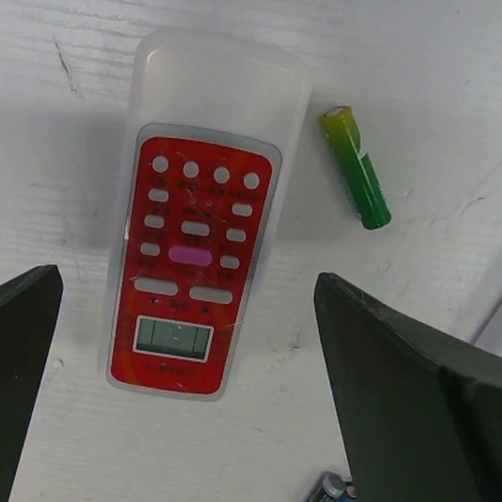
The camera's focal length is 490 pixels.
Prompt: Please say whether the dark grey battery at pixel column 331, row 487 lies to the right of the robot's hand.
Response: yes

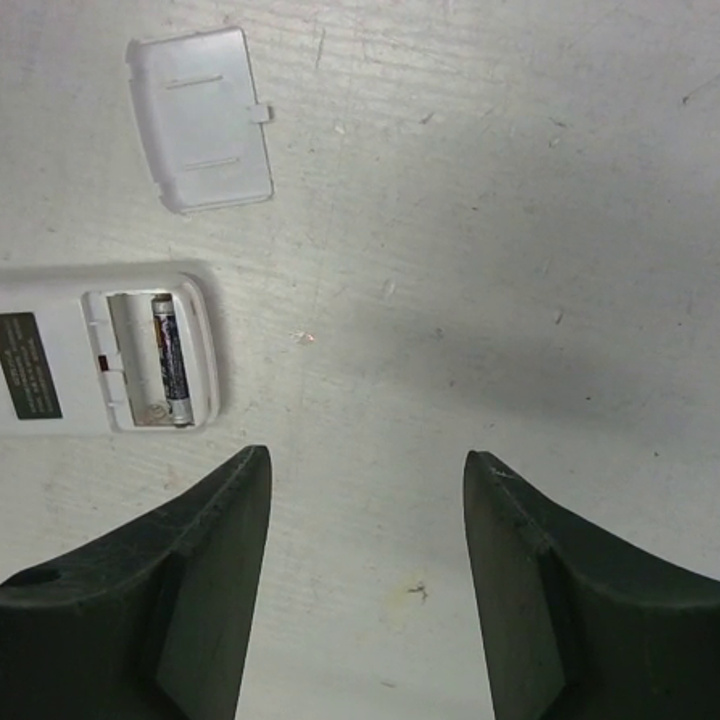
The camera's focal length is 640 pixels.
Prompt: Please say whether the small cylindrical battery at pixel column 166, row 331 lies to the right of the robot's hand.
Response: no

